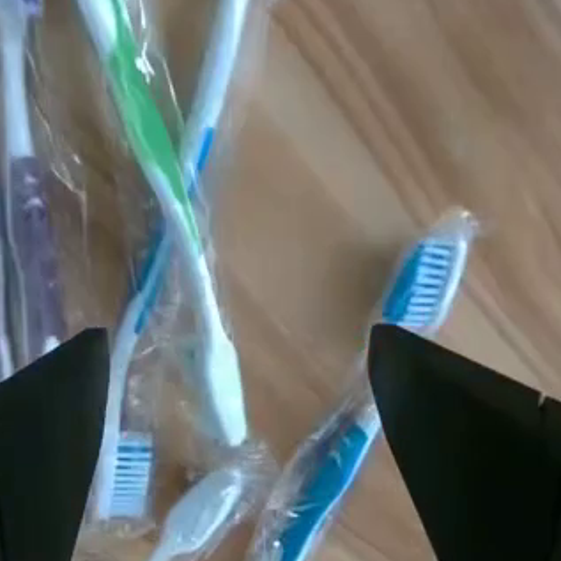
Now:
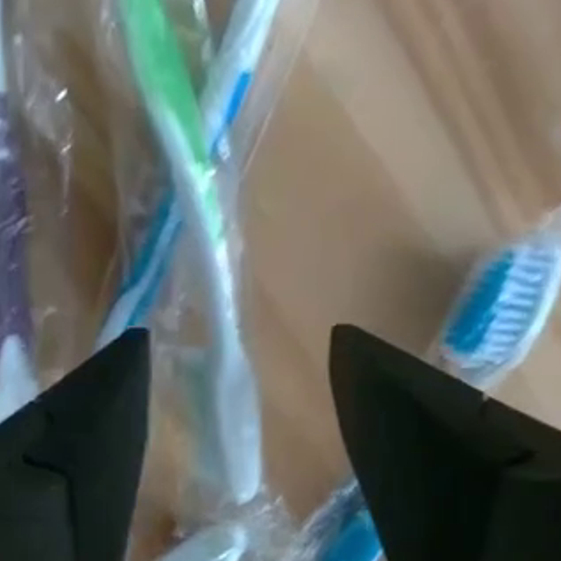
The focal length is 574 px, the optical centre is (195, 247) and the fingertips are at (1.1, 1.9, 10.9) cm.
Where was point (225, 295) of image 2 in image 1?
[207, 292]
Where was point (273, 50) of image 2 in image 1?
[229, 113]
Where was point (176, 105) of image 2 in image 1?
[159, 159]
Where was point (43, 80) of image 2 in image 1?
[61, 146]
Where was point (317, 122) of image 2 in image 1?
[268, 161]
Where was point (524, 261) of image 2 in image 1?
[432, 250]
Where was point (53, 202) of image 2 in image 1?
[76, 234]
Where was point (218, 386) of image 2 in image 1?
[208, 361]
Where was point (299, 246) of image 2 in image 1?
[264, 251]
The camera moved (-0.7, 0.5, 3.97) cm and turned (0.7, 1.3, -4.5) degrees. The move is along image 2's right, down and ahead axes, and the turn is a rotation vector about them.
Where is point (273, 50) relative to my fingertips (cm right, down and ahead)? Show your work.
Match in image 1: (229, 113)
Lens distortion: small
Without the rotation = (229, 113) rotated by (-0.7, -1.3, 4.5) degrees = (226, 123)
Parallax in y = 123 - 50 = 73 px
Pixels from centre = 123 - 247 = -124 px
Depth = (focal length × move down - pixels from centre × move ahead) / parallax = (574 × 0.5 - (-124) × 3.97) / 73 = (287 - (-492.28)) / 73 = 779.28 / 73 = 10.7 cm
Right of the camera = (x - centre x) × depth / focal length = (273 - 195) × 10.7 / 574 = 1.5 cm
Down from the camera = (y - centre y) × depth / focal length = (50 - 247) × 10.7 / 574 = -3.7 cm
From the fingertips = (right, down, depth) - fingertips = (1.5, -3.7, 10.7) - (1.1, 1.9, 10.9) = (0.4, -5.6, -0.2) cm
Is that point where the fingertips would close? no
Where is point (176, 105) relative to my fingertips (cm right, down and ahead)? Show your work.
Match in image 1: (159, 159)
Lens distortion: small
Without the rotation = (159, 159) rotated by (-0.7, -1.3, 4.5) degrees = (153, 163)
Parallax in y = 163 - 105 = 58 px
Pixels from centre = 163 - 247 = -84 px
Depth = (focal length × move down - pixels from centre × move ahead) / parallax = (574 × 0.5 - (-84) × 3.97) / 58 = (287 - (-333.48)) / 58 = 620.48 / 58 = 10.7 cm
Right of the camera = (x - centre x) × depth / focal length = (176 - 195) × 10.7 / 574 = -0.4 cm
Down from the camera = (y - centre y) × depth / focal length = (105 - 247) × 10.7 / 574 = -2.6 cm
From the fingertips = (right, down, depth) - fingertips = (-0.4, -2.6, 10.7) - (1.1, 1.9, 10.9) = (-1.5, -4.5, -0.2) cm
Is that point where the fingertips would close? no
